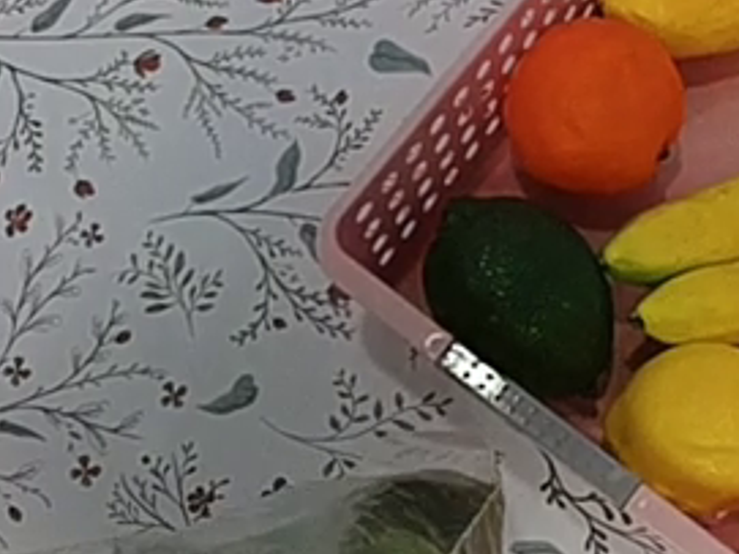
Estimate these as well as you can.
What's the depth of the spot at (25,151) in this frame? Round it.
0.46m or so.
Which of the spot at (557,39) and the spot at (284,105) is the camera farther from?
My answer is the spot at (284,105).
The spot at (118,418) — depth? Round it.
It's roughly 0.41m from the lens.
Determine whether the spot at (726,489) or the spot at (173,465) is closer to the camera.
The spot at (726,489), by the look of it.
